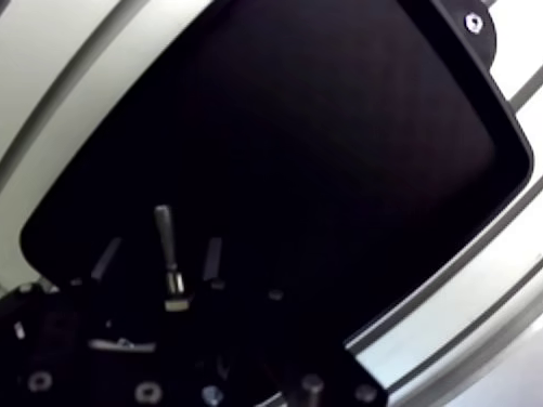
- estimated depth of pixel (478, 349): 23.6 centimetres
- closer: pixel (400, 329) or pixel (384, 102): pixel (384, 102)
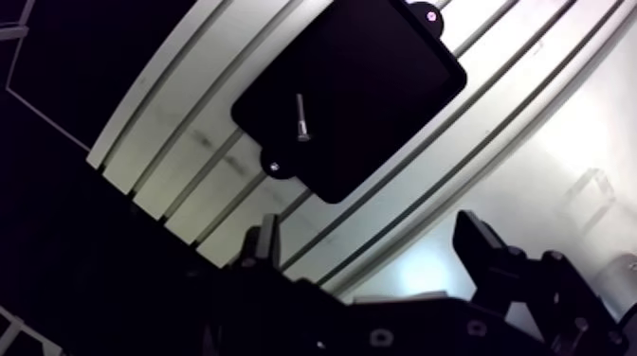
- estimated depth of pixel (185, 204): 41.0 centimetres
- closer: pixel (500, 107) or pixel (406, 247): pixel (500, 107)
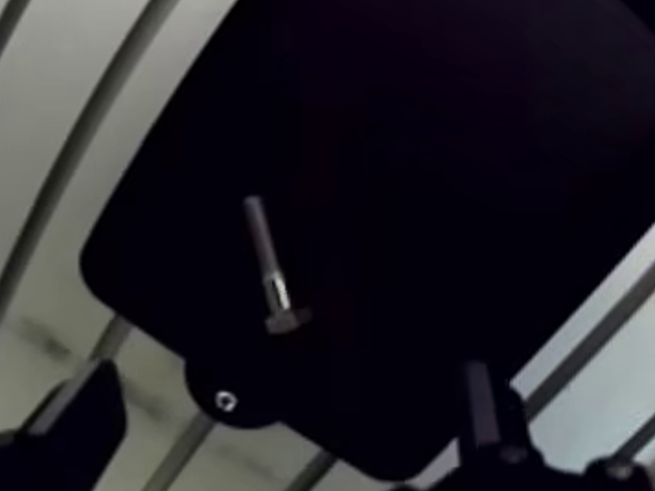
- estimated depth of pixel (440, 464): 27.5 centimetres
